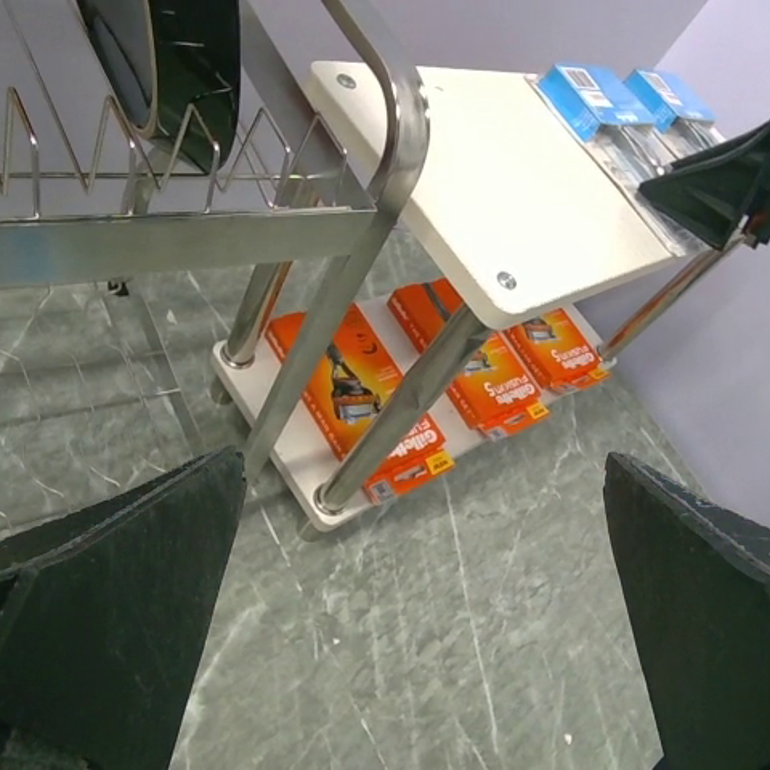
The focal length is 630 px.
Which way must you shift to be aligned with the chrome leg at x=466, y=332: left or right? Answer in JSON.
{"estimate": "right"}
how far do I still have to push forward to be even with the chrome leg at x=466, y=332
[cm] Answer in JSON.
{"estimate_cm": 17.1}
